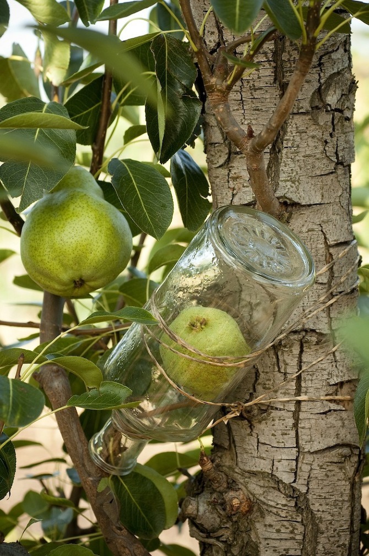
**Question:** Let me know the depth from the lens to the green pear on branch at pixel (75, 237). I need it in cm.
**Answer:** Close to 55.7 cm.

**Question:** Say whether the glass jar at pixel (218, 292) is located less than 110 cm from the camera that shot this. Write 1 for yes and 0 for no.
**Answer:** 1

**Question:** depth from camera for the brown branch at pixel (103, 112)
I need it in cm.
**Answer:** Estimated at 63.8 cm.

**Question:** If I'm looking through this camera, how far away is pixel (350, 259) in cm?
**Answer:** Pixel (350, 259) sits about 58.6 cm away.

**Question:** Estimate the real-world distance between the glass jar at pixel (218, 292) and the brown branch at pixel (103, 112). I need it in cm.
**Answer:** It comes to 19.3 cm.

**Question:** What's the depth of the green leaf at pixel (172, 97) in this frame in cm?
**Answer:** About 55.4 cm.

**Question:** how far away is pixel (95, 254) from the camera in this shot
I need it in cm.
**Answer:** I'd say 56.4 cm.

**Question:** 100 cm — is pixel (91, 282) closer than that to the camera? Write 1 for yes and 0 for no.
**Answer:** 1

